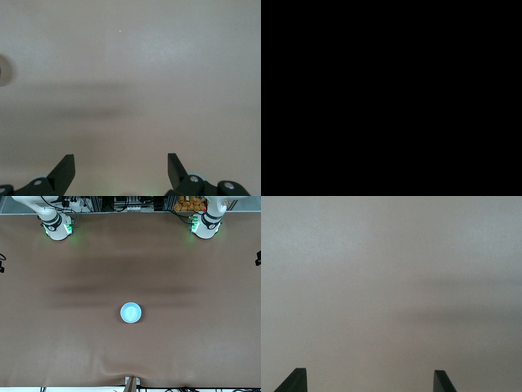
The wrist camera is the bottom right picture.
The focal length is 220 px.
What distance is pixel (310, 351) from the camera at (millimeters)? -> 625 millimeters.
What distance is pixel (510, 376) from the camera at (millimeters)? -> 654 millimeters.
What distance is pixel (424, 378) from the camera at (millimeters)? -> 647 millimeters.
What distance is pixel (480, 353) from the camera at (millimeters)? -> 642 millimeters.
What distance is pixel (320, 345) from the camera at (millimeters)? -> 624 millimeters.
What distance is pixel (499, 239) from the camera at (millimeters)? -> 599 millimeters.
